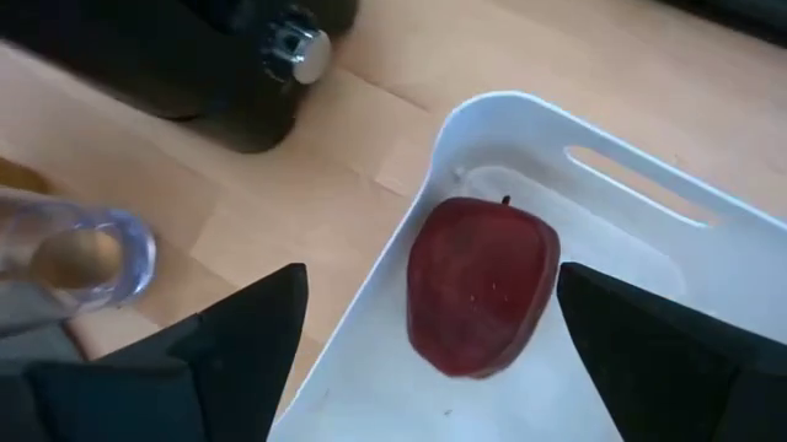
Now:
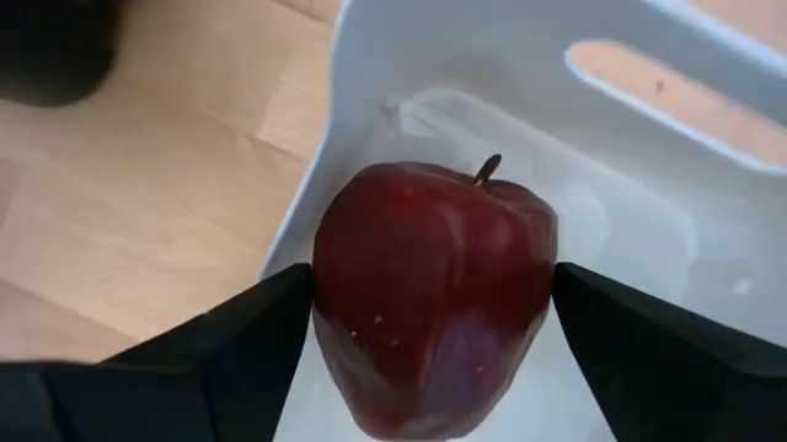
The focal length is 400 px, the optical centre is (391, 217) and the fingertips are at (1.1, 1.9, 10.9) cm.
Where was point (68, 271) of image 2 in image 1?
[240, 259]
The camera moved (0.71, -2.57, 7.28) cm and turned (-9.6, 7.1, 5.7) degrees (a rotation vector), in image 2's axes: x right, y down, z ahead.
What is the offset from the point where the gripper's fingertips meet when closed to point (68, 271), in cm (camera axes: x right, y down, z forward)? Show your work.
Same point in image 1: (240, 259)
Lens distortion: small
Without the rotation = (240, 259) rotated by (9.6, -7.1, -5.7) degrees = (183, 210)
Parallax in x = 183 − 68 = 115 px
Pixels from centre = 183 − 391 = -208 px
Depth = (focal length × move right − pixels from centre × move ahead) / parallax = (400 × 0.71 − (-208) × 7.28) / 115 = (284 − (-1514.24)) / 115 = 1798.24 / 115 = 15.6 cm
Right of the camera ≈ -12.8 cm
Down from the camera ≈ 2.1 cm
Offset = (right, down, depth) − fingertips = (-12.8, 2.1, 15.6) − (1.1, 1.9, 10.9) = (-13.9, 0.2, 4.7) cm
Is that point where the fingertips would close? no
